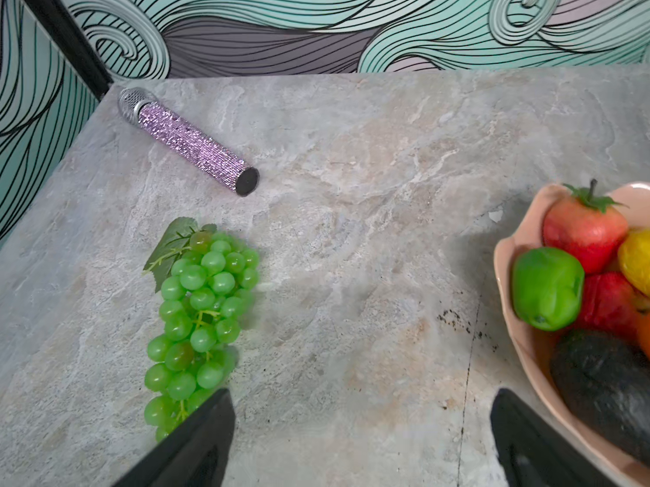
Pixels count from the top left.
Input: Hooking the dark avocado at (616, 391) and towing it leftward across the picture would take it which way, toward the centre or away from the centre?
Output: Toward the centre.
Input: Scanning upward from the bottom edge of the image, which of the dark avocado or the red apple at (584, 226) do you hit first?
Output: The dark avocado.
